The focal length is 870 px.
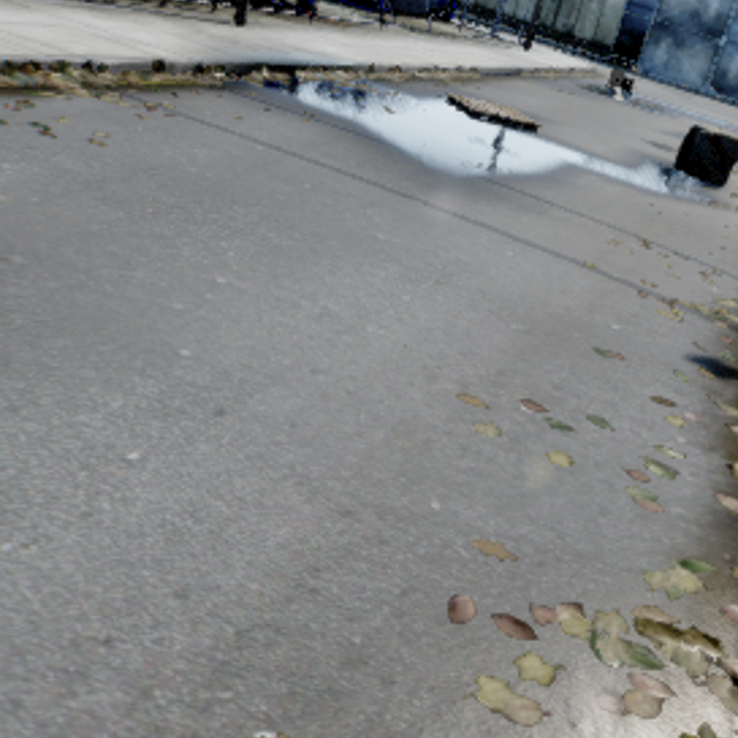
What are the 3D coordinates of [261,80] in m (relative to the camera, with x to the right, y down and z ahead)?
(-1.40, -4.02, 12.35)

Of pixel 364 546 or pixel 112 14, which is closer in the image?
pixel 364 546

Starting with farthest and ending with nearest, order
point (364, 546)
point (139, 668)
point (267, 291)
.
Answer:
point (267, 291) > point (364, 546) > point (139, 668)

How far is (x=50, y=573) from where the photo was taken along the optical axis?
9.65 feet

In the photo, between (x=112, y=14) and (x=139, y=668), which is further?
(x=112, y=14)

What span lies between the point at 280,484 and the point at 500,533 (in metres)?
0.93

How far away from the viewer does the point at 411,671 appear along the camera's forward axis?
2.82 m

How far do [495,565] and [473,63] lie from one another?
787 inches

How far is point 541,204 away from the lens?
953 cm

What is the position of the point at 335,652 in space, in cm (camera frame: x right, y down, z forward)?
(-9, 90, 284)

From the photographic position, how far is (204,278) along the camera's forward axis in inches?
214

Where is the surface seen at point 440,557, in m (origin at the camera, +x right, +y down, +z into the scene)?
(0.30, 0.73, 3.38)

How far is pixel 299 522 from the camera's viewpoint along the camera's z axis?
3.42m

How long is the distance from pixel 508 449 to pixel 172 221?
315 cm

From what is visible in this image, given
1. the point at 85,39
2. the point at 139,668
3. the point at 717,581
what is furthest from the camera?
the point at 85,39

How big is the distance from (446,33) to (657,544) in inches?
1110

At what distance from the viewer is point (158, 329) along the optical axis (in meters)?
4.67

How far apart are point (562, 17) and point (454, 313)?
48086mm

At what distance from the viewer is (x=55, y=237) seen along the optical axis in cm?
551

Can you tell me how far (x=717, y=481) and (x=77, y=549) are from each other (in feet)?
10.2

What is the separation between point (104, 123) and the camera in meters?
8.22

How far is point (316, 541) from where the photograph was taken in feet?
10.9

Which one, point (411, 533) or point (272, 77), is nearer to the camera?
point (411, 533)
